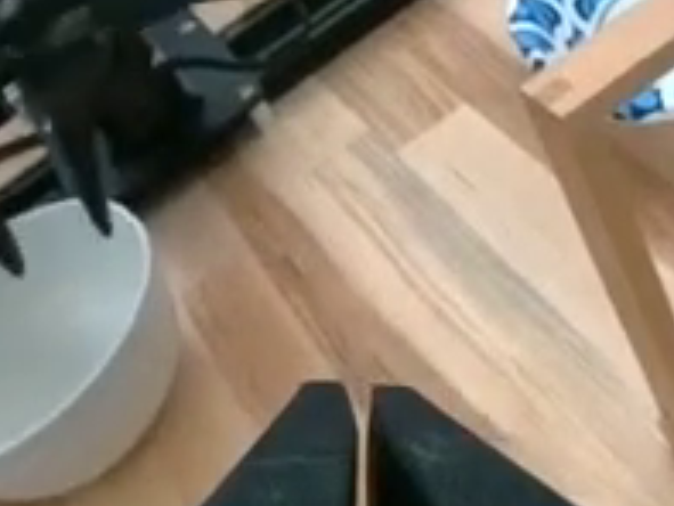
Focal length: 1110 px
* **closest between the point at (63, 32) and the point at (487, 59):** the point at (63, 32)
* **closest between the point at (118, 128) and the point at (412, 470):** the point at (412, 470)
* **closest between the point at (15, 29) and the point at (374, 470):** the point at (374, 470)
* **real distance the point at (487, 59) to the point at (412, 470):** 20 inches
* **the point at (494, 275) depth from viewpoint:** 19 inches
